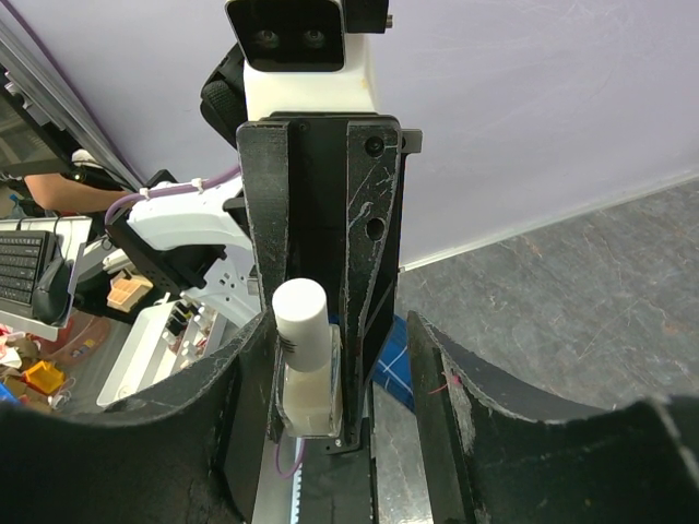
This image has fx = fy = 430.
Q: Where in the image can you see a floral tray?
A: No floral tray in view, so I can't say.
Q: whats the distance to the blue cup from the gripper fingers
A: I don't see the blue cup anywhere in the frame.
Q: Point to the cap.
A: [300, 317]
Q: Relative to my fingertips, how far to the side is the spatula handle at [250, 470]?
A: I'd need a view that shows the spatula handle, and this one doesn't.
